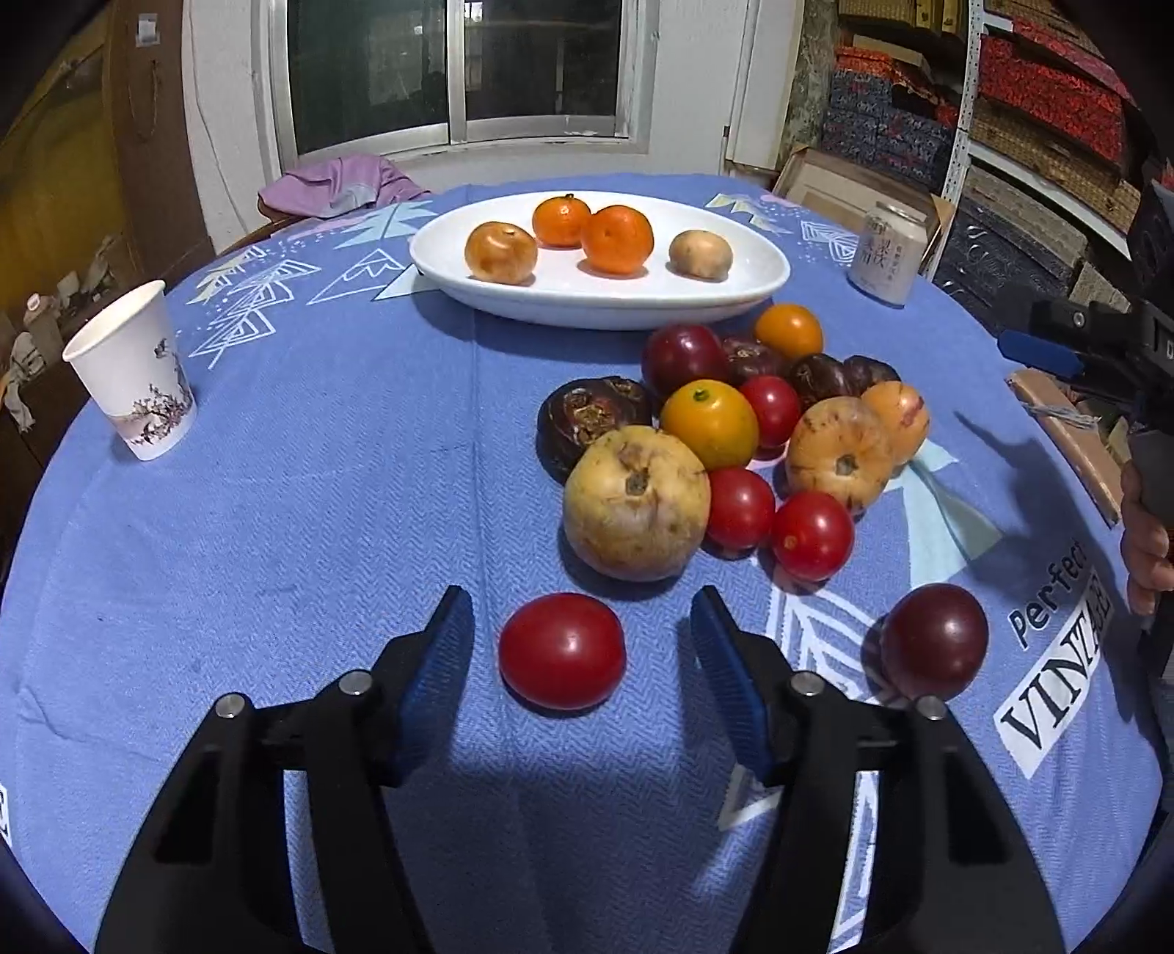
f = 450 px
Seen from the camera, the drink can lies at a depth of 29.2 cm.
The width of the single red tomato is 3.2 cm.
Taking depth into account, the dark plum near [933, 642] and the single red tomato near [562, 650] are 10.7 cm apart.
